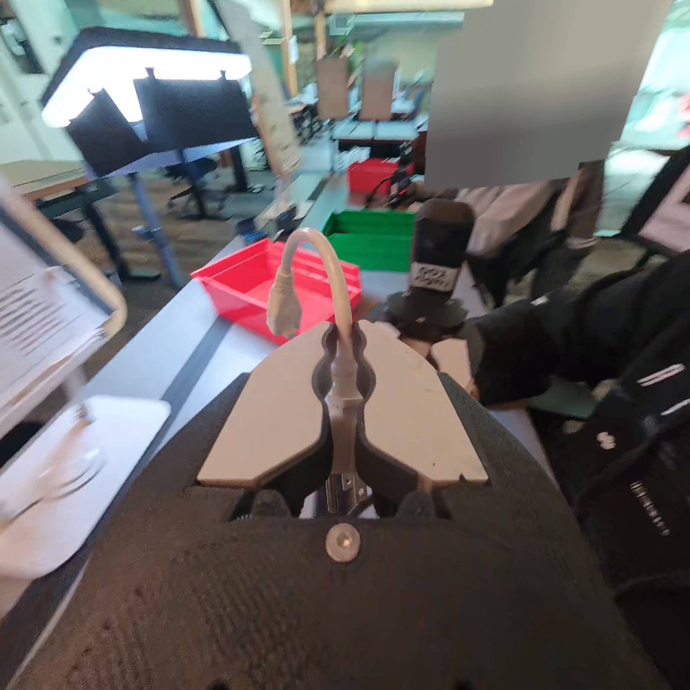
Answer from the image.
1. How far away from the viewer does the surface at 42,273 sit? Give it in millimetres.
Its depth is about 337 mm.
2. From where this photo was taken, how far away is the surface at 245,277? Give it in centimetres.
Looks like 71.7 cm.
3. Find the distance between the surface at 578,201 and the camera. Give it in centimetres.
Estimated at 88.1 cm.
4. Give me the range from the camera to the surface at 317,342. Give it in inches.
The depth is 4.4 in.
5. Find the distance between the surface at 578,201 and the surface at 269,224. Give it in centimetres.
It comes to 101.8 cm.
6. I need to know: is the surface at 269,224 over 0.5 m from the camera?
Yep
